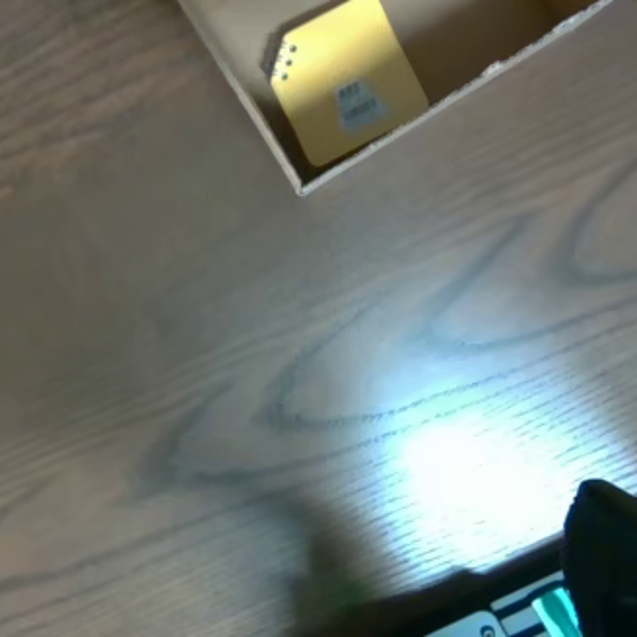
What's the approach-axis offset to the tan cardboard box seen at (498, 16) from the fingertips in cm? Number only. 34.5
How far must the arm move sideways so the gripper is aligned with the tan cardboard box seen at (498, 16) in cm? 13.9 to the right
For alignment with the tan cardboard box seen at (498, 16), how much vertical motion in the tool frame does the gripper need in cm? 5.3 up
